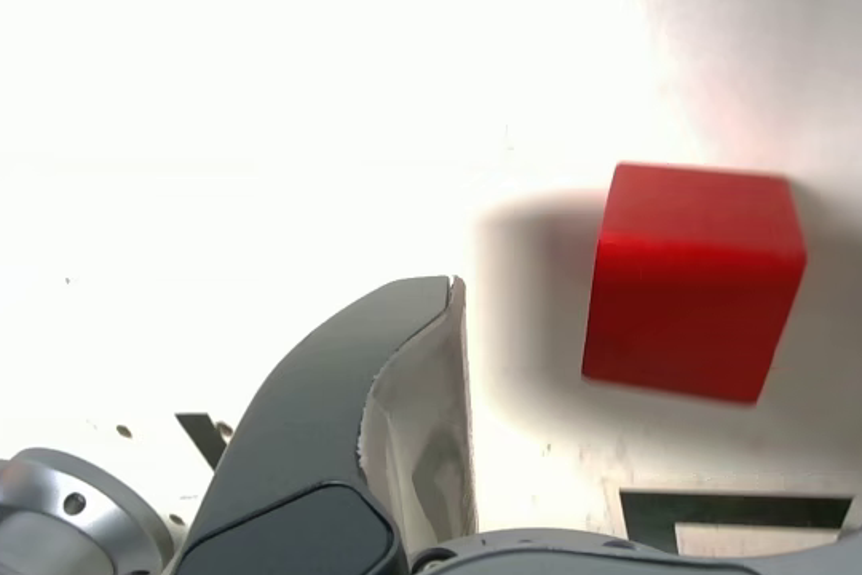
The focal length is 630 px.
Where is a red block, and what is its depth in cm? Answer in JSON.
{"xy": [703, 254], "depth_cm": 11.7}
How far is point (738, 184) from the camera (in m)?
0.142
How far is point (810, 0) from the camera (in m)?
0.129
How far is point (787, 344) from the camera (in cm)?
17.6
